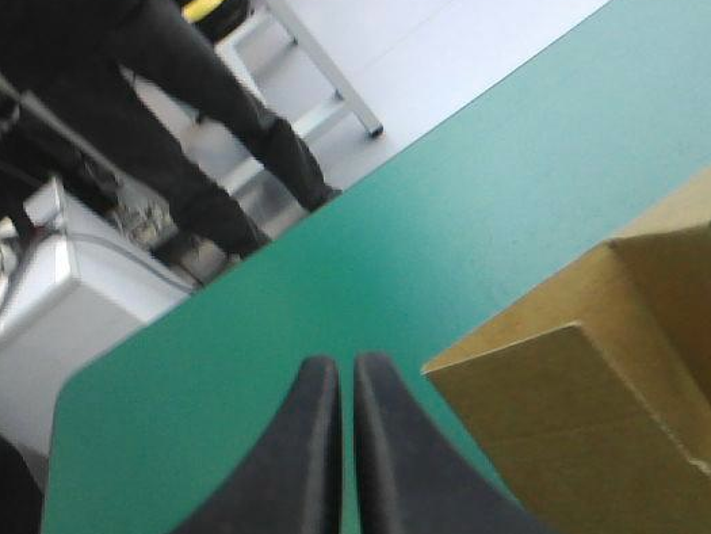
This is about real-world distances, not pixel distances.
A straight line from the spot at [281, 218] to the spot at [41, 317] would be 0.774 m long.
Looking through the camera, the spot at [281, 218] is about 1.934 m away.
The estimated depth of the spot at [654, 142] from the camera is 0.497 m.
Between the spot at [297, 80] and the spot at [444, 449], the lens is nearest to the spot at [444, 449].
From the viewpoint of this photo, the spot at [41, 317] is 1.317 m away.
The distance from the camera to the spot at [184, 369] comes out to 0.623 m.
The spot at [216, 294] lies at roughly 0.667 m from the camera.
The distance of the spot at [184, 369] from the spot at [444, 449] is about 0.567 m.
